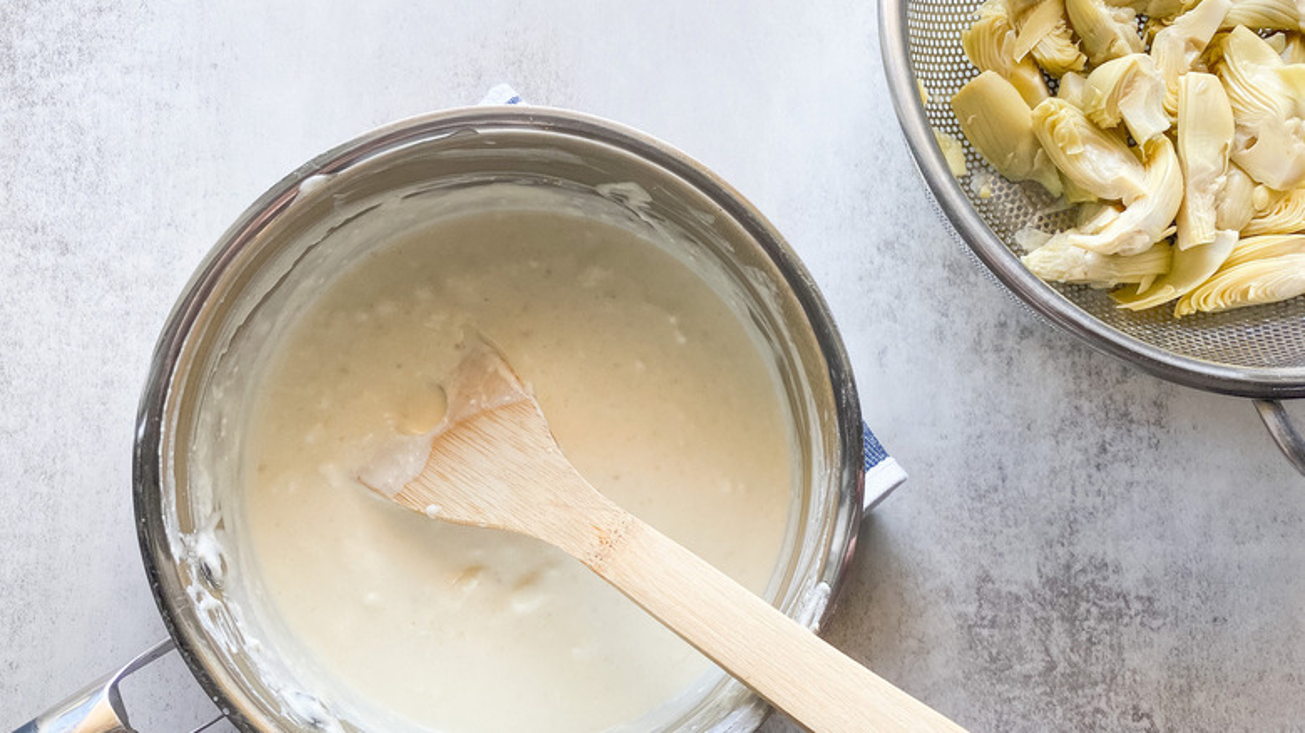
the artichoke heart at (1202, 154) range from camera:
502 millimeters
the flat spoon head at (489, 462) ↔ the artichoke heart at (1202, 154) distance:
244 millimeters
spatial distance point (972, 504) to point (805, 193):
119 millimeters
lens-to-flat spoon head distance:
481 millimeters
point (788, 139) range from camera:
538 millimeters
